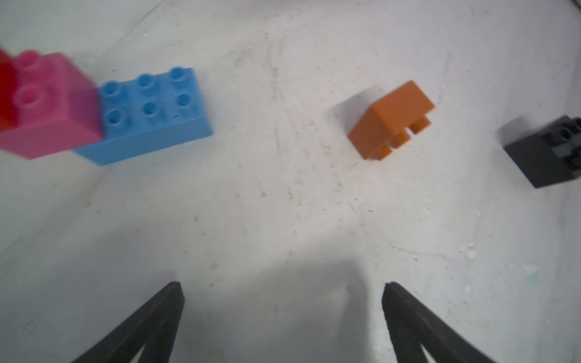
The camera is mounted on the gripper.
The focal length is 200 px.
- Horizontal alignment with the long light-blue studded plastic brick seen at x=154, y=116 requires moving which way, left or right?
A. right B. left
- B.
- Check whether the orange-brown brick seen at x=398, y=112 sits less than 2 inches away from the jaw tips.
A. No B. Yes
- A.
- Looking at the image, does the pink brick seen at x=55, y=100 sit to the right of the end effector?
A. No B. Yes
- A.
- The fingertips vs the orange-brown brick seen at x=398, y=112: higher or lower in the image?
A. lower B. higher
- A.
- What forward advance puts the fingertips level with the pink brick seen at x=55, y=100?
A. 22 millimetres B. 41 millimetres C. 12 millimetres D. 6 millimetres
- A.
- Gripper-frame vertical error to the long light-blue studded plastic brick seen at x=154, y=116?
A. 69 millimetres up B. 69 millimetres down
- A.
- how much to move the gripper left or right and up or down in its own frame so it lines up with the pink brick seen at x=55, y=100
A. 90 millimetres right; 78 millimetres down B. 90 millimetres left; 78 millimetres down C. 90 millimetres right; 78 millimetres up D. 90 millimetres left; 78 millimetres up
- D.
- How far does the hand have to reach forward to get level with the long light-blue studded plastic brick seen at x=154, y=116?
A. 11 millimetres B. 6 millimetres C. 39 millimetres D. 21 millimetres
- C.
